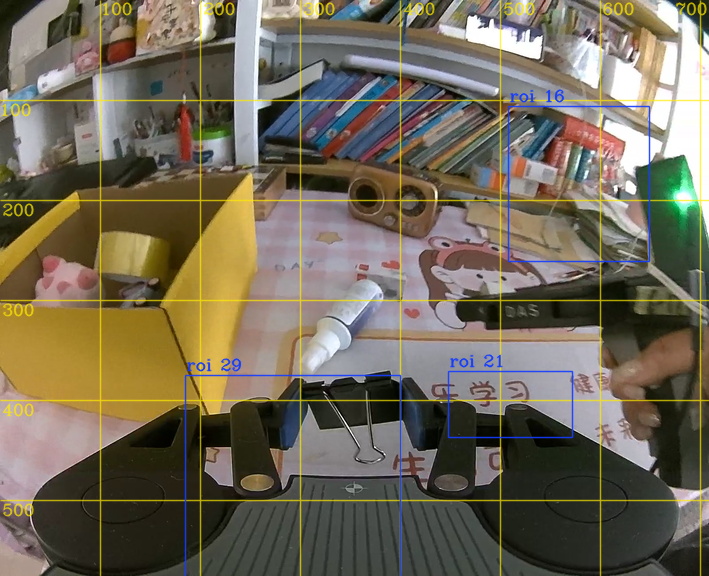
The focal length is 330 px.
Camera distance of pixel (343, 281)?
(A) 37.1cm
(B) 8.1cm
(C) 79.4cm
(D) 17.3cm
A
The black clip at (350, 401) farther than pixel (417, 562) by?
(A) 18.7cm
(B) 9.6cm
B
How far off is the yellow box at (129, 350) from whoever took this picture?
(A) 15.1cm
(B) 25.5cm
A
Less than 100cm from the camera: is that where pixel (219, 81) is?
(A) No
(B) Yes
B
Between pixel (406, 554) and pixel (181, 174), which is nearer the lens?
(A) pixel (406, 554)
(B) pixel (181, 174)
A
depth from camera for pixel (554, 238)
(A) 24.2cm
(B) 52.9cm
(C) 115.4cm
B
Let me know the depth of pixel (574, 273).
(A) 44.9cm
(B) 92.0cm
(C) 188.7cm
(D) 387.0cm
A
